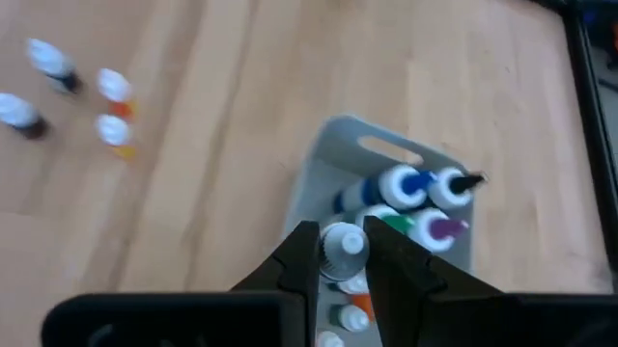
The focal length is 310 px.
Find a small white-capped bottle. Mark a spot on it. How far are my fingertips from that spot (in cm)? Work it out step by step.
Where the fingertips would meet: pixel (341, 228), depth: about 10.9 cm
Small white-capped bottle: pixel (50, 61), depth: about 21.7 cm
Ahead = object depth - fingertip depth = 21.7 - 10.9 = 10.8 cm
Right of the fingertips: about -19.3 cm
Down from the fingertips: about -9.9 cm
Straight-line distance = sqrt(ahead^2 + right^2 + down^2) = sqrt(10.8^2 + (-19.3)^2 + (-9.9)^2) = 24.2 cm
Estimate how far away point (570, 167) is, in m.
0.42
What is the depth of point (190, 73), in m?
0.29
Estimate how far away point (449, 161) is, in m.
0.25
